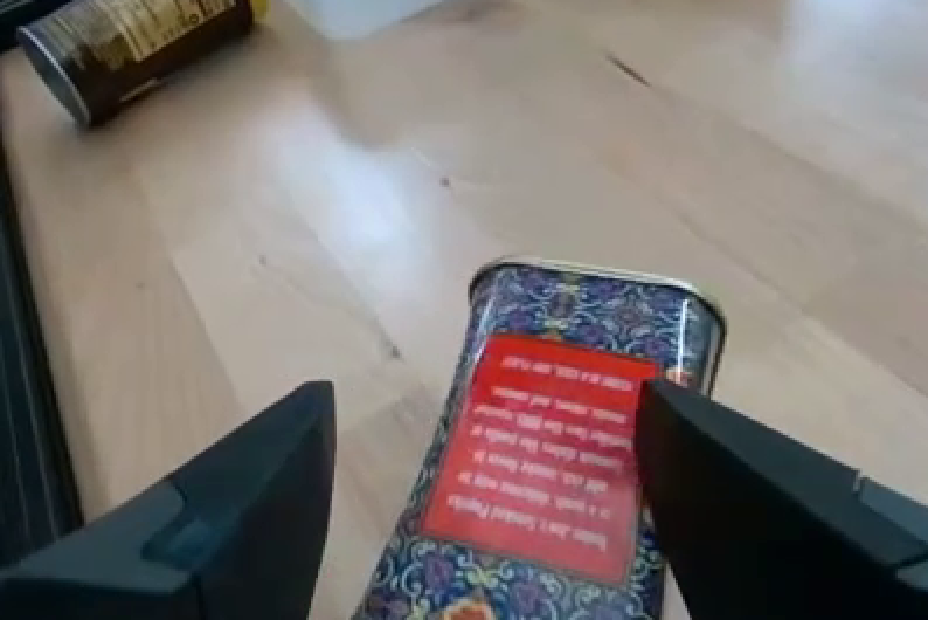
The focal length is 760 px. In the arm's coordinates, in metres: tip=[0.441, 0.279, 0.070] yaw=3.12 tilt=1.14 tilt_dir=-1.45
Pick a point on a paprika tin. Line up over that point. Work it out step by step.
Paprika tin: at (552, 480)
Where the gripper would land: (506, 441)
Gap right in the picture ~ 0.006 m
Gap up in the picture ~ -0.007 m
Picture right, in the arm's axes = (cos(yaw), sin(yaw)) = (cos(3.12), sin(3.12)) = (-1.000, 0.022)
Picture up, in the arm's axes = (-sin(yaw), cos(yaw)) = (-0.022, -1.000)
Move = gap right * picture right + gap up * picture up = 0.006 * (-1.000, 0.022) + (-0.007) * (-0.022, -1.000) = (-0.006, 0.007) m
New position = tip + move = (0.441, 0.279) + (-0.006, 0.007) = (0.435, 0.286) m
Distance to move = sqrt((-0.006)**2 + 0.007**2) = 0.009 m
Lined up to begin with (within 0.02 m)? 0.009 < 0.02, so yes
